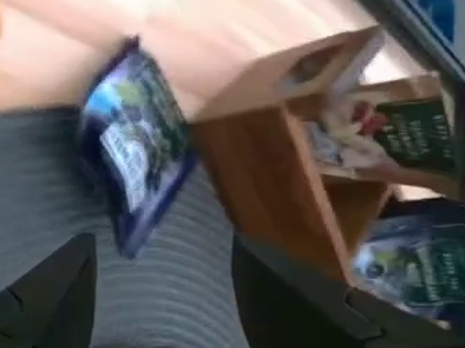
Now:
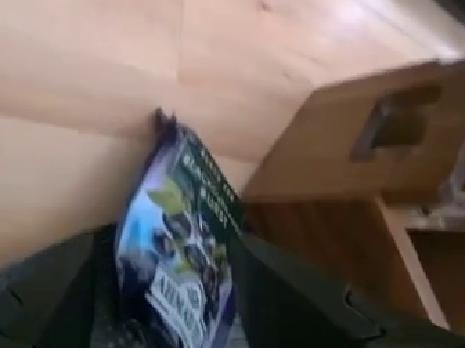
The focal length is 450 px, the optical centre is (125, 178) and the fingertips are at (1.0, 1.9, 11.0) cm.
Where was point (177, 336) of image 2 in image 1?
[121, 177]
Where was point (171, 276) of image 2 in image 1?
[121, 134]
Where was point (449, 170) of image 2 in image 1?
[332, 86]
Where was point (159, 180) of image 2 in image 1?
[121, 79]
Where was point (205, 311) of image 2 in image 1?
[147, 176]
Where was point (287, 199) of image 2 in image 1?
[222, 116]
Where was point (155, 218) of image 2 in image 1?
[115, 101]
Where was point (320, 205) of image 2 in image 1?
[244, 117]
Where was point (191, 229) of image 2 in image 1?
[142, 117]
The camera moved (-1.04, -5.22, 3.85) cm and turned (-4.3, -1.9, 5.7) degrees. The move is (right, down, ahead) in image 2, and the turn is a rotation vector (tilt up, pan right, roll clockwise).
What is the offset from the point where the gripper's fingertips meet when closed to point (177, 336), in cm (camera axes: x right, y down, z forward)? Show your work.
Same point in image 1: (121, 177)
Lens distortion: small
Corrected for the turn = (121, 177) rotated by (4.3, 1.9, -5.7) degrees = (134, 143)
Disparity in y = 143 - 336 = -193 px
Pixels from centre = 143 - 178 = -35 px
Depth = (focal length * move down - pixels from centre * move ahead) / disparity = (450 * (-5.22) - (-35) * 3.85) / (-193) = (-2349 - (-134.75)) / (-193) = -2214.25 / (-193) = 11.5 cm
Right of the camera = (x - centre x) * depth / focal length = (177 - 125) * 11.5 / 450 = 1.3 cm
Down from the camera = (y - centre y) * depth / focal length = (336 - 178) * 11.5 / 450 = 4.0 cm
Offset = (right, down, depth) - fingertips = (1.3, 4.0, 11.5) - (1.0, 1.9, 11.0) = (0.3, 2.1, 0.5) cm
Is that point where the fingertips would close? no
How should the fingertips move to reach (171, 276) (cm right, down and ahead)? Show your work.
Same point in image 1: (121, 134)
Lens distortion: small
Corrected for the turn = (121, 134) rotated by (4.3, 1.9, -5.7) degrees = (130, 100)
Disparity in y = 100 - 276 = -176 px
Pixels from centre = 100 - 178 = -78 px
Depth = (focal length * move down - pixels from centre * move ahead) / disparity = (450 * (-5.22) - (-78) * 3.85) / (-176) = (-2349 - (-300.3)) / (-176) = -2048.7 / (-176) = 11.6 cm
Right of the camera = (x - centre x) * depth / focal length = (171 - 125) * 11.6 / 450 = 1.2 cm
Down from the camera = (y - centre y) * depth / focal length = (276 - 178) * 11.6 / 450 = 2.5 cm
Offset = (right, down, depth) - fingertips = (1.2, 2.5, 11.6) - (1.0, 1.9, 11.0) = (0.2, 0.6, 0.6) cm
Is that point where the fingertips would close? yes
